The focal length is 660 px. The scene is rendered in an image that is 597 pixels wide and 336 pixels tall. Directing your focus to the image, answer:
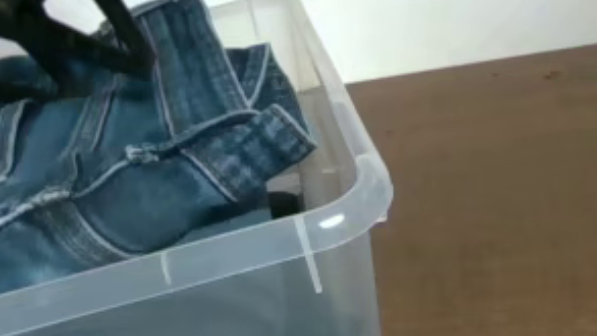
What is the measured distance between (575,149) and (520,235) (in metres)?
0.105

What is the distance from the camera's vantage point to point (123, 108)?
30.8 centimetres

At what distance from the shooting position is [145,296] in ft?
0.641

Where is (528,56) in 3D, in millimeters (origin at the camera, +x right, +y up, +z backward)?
(212, 103, -600)

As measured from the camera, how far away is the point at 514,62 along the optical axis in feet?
1.964

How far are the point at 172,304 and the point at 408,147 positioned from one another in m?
0.331

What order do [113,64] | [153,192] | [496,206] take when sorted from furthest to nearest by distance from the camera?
[496,206]
[113,64]
[153,192]

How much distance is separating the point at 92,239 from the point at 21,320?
0.046 m

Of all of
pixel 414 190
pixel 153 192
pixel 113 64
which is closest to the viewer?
pixel 153 192

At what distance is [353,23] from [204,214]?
1.325 ft

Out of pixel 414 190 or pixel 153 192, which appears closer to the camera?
pixel 153 192

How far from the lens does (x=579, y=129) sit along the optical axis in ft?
1.559

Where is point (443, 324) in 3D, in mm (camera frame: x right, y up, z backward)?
(75, -81, -343)

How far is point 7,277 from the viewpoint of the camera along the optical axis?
0.767 ft

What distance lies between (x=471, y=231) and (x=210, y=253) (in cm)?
24.5

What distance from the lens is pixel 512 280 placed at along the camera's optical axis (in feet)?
1.178

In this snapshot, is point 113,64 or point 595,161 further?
point 595,161

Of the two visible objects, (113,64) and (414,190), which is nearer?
(113,64)

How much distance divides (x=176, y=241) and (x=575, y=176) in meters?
0.290

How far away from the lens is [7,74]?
1.159 ft

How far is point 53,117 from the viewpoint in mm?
320

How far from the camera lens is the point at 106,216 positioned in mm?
242

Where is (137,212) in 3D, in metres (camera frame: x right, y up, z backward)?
(-0.058, -0.016, -0.243)
